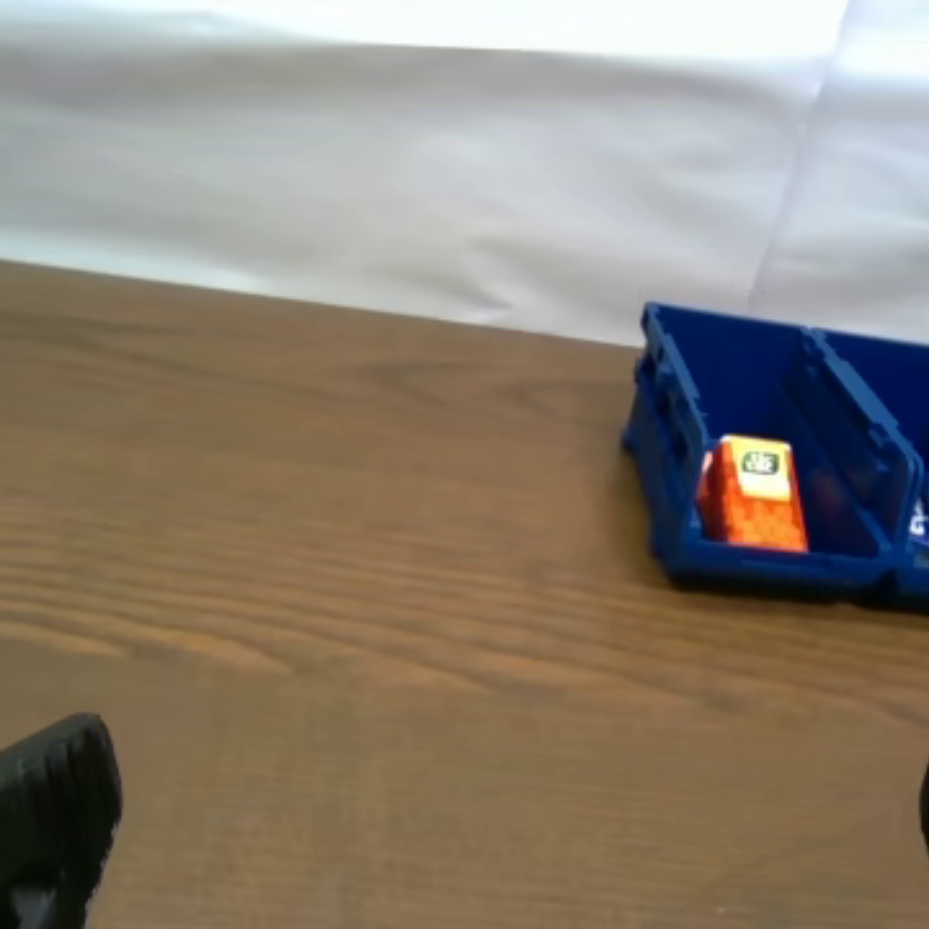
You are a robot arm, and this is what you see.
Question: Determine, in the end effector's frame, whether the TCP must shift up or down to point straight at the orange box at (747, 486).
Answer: down

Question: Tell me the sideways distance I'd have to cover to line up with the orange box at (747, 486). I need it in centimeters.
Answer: 9.6 centimeters right

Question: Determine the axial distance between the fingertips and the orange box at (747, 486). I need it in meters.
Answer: about 0.282 meters

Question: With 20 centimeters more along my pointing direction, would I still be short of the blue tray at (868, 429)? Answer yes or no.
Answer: yes

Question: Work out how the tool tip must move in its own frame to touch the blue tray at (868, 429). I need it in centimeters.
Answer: 15.3 centimeters right, 8.6 centimeters down, 29.9 centimeters forward

